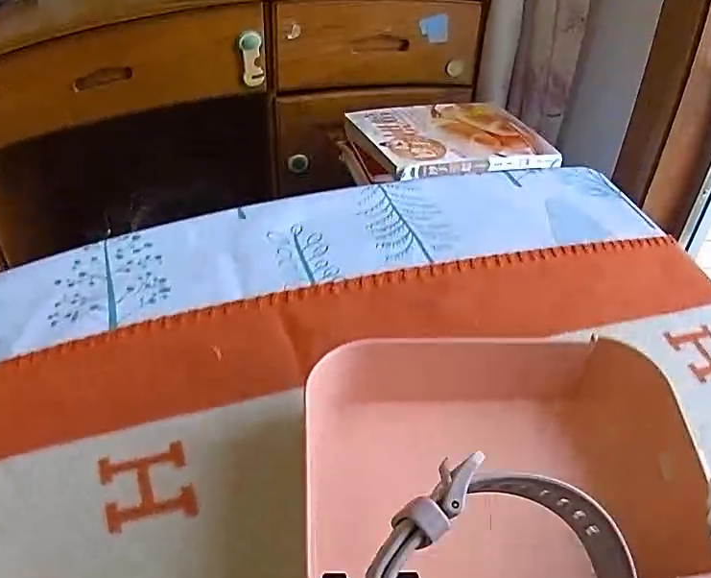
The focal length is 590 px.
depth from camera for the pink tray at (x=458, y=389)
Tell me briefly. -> I'd say 11.7 inches.
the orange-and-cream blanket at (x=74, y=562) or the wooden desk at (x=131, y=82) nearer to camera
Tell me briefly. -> The orange-and-cream blanket sits closer.
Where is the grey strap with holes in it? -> The grey strap is inside the pink tray.
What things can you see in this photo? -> I can see a pink tray, a grey strap, an orange-and-cream blanket, a white cloth with a plant print, some books, wooden drawers and a curtain.
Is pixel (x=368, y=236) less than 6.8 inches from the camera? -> no
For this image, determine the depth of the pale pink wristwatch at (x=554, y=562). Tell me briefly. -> It's 9.2 inches away.
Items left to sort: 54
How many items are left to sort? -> There are 54 items left to sort.
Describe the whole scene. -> This is an indoor scene with a cloth-covered surface in front of a wooden piece of furniture with drawers. An open container with a looped band in it rests on patterned fabric. Some books are stacked behind the surface, and a curtain hangs at the back.
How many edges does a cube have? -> A cube has 12 edges.
